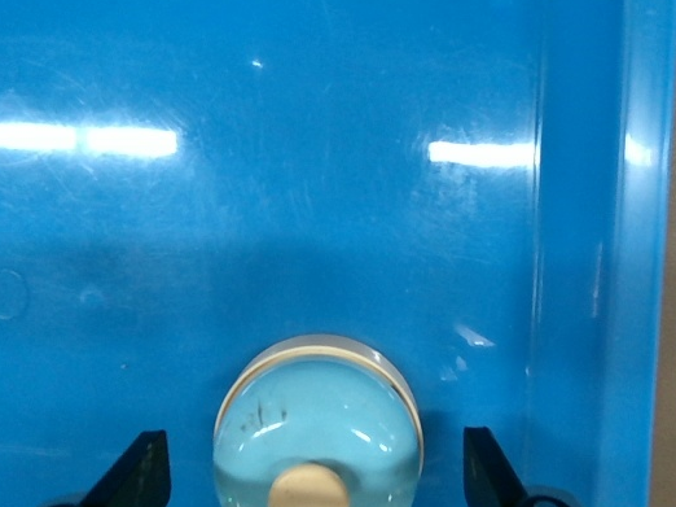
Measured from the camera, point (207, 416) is 6.5 inches away.
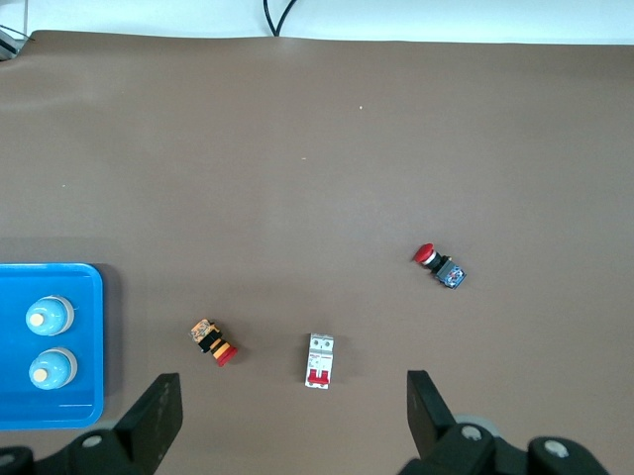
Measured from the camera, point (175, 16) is 25.3 inches away.
